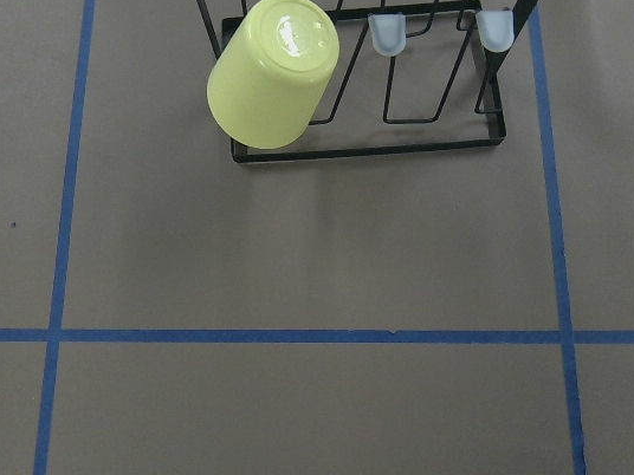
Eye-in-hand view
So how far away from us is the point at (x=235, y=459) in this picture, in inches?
16.3 in.
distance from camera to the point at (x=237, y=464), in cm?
Somewhere near 41.3 cm.
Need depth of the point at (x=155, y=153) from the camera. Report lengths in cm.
46.8 cm or so.
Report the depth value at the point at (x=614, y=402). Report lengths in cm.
Roughly 42.2 cm from the viewpoint.
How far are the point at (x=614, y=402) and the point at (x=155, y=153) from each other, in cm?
Just about 41.7 cm.
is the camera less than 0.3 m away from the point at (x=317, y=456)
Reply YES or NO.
NO
